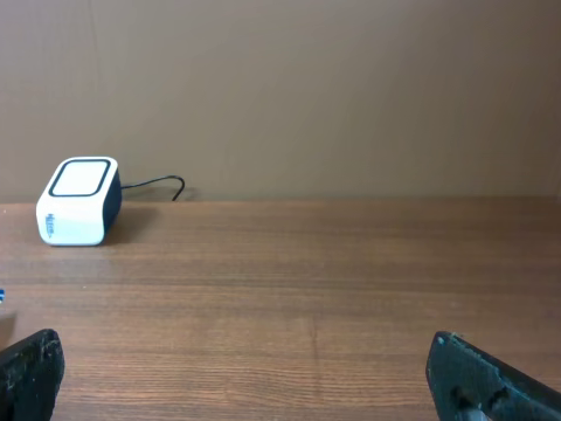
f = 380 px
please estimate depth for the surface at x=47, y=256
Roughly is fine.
around 0.46 metres

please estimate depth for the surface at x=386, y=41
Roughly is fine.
around 0.55 metres

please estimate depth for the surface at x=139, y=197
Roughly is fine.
around 0.63 metres

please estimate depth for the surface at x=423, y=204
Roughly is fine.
around 0.63 metres

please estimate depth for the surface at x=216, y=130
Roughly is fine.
around 0.59 metres

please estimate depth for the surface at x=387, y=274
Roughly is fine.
around 0.45 metres

